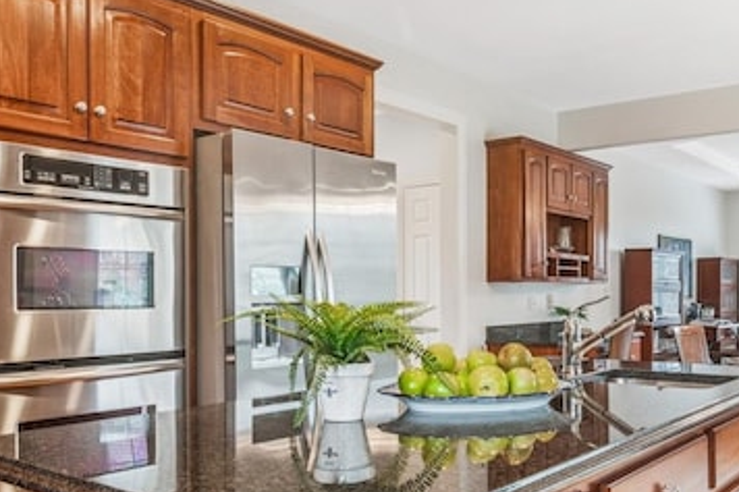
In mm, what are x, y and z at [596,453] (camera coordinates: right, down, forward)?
(360, 330, 1181)

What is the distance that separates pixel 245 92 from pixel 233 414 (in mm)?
1888

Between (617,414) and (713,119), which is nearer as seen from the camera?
(617,414)

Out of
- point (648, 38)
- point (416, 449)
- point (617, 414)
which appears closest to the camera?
point (416, 449)

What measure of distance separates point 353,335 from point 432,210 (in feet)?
15.6

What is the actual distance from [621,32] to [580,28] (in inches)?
9.7

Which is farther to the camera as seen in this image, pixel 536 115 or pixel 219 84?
pixel 536 115

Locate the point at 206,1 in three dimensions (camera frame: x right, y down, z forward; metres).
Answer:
(-0.61, -0.94, 3.13)

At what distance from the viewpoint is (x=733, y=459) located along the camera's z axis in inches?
69.4

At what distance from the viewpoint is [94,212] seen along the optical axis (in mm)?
2755

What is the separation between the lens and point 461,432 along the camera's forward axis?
1405mm

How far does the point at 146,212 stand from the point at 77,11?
0.70m

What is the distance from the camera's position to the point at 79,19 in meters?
2.77

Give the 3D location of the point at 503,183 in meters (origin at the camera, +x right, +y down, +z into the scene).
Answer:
(0.91, -0.42, 5.14)

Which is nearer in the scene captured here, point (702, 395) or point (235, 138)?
point (702, 395)

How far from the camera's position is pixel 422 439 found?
136 cm

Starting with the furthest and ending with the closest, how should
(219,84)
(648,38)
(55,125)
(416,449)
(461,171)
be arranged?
(461,171) > (648,38) > (219,84) > (55,125) > (416,449)

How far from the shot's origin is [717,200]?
1005 cm

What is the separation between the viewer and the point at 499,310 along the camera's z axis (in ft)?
17.6

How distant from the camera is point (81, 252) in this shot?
8.93 feet

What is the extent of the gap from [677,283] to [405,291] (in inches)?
128

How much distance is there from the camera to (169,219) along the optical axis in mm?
2979

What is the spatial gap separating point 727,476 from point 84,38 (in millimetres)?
2423
